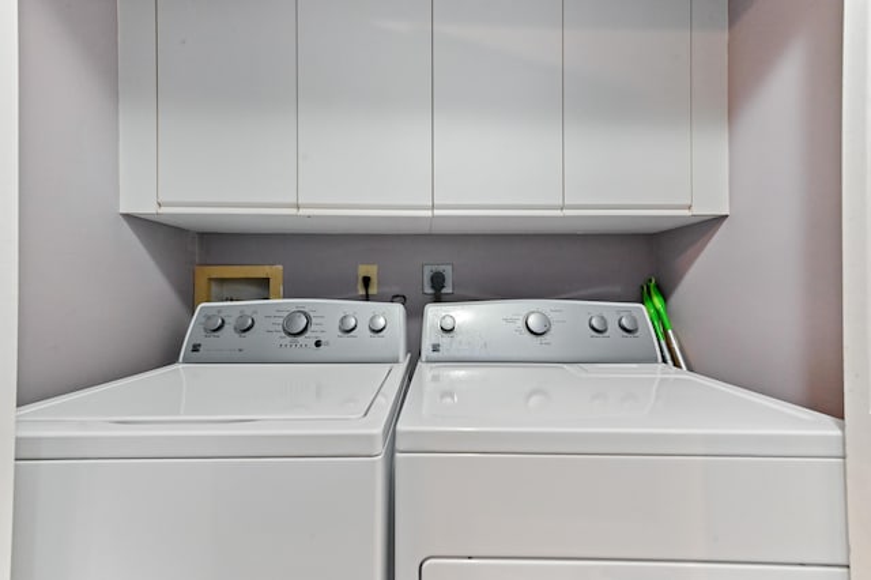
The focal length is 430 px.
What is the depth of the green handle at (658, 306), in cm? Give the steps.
Opposite edges: (649, 278), (670, 330)
Actual size ≈ 17.3 cm
Apparent size = √((670 − 649)² + (330 − 278)²) = 56 px
Distance = focal length × actual size / apparent size = 430 × 17.3 / 56 = 132.8 cm
